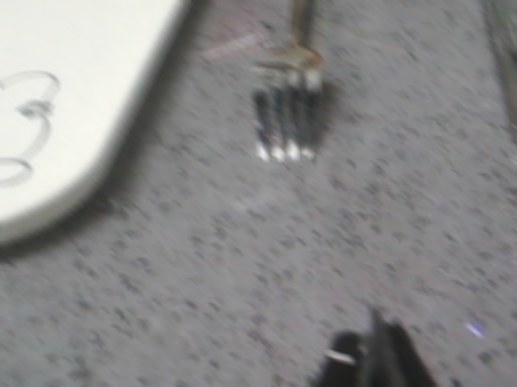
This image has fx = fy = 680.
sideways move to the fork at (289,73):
28 mm to the left.
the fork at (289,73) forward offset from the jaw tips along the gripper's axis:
128 mm.
